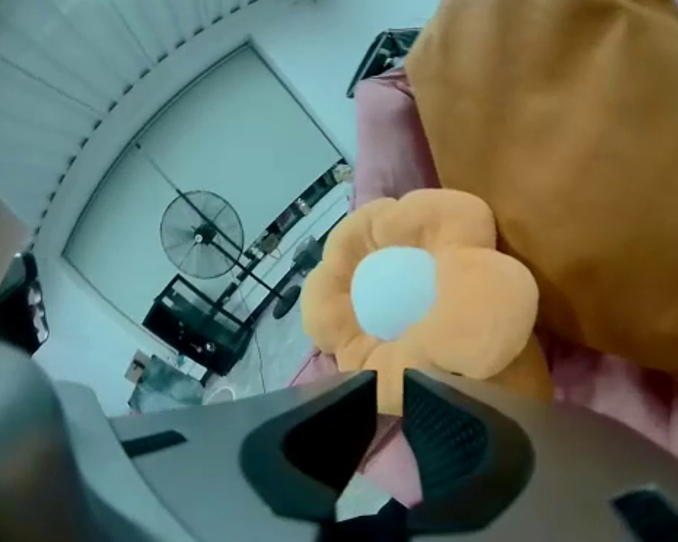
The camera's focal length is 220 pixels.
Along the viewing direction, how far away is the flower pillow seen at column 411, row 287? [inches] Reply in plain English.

Around 9.3 inches.

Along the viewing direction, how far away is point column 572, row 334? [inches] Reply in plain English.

Around 5.8 inches.

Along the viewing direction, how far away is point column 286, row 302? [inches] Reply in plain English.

Around 89.6 inches.

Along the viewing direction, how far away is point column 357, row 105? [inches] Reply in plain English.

Around 16.0 inches.

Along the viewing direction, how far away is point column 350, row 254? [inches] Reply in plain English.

Around 12.1 inches.

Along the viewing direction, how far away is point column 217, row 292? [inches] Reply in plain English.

Around 104.3 inches.

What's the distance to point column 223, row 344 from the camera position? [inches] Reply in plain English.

Around 87.5 inches.

